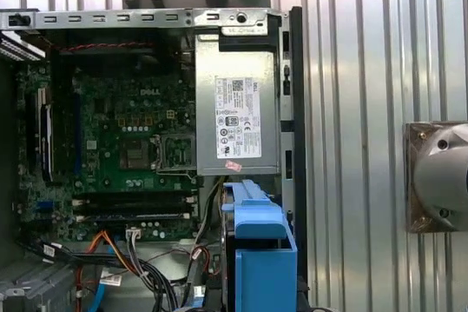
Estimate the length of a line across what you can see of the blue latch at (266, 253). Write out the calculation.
Physical span ~ 2.0 cm
Opposite edges: (234, 257), (296, 250)
Span in pixels = sqrt((296 - 234)**2 + (257 - 250)**2) = 62 px
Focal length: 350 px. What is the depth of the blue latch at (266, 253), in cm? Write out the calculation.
Depth = focal length * physical span / span in pixels = 350 * 2.0 / 62 = 11.3 cm
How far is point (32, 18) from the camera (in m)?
0.312
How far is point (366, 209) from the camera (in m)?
0.500
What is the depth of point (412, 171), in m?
0.490
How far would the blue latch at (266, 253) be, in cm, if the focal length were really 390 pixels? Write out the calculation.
Depth = focal length * physical span / span in pixels = 390 * 2.0 / 62 = 12.6 cm
